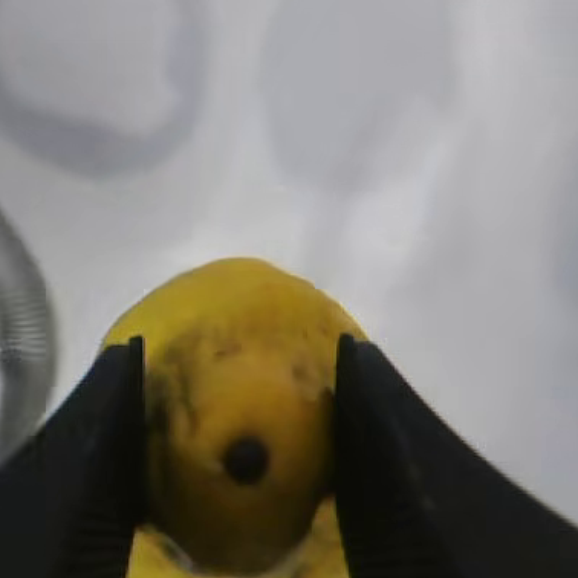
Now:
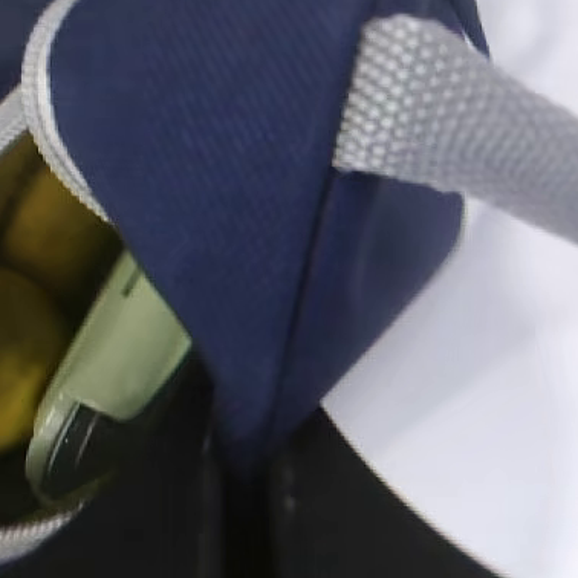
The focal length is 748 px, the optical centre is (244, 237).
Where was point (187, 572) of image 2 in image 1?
on the gripper
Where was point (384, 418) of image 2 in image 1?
out of view
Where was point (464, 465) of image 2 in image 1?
out of view
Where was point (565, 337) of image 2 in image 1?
out of view
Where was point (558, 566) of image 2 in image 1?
out of view
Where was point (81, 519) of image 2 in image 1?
on the gripper
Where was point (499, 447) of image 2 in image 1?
out of view
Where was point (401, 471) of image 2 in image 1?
out of view
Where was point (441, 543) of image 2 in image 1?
on the gripper
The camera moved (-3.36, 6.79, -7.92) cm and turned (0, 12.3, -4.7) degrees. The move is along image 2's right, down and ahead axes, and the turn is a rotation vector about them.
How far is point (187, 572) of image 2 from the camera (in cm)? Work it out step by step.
Same point in image 1: it moves with the camera, so can't triangulate
Depth ~ 6.3 cm
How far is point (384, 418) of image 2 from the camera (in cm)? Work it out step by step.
Same point in image 1: out of view, so can't triangulate
Depth ~ 35.8 cm
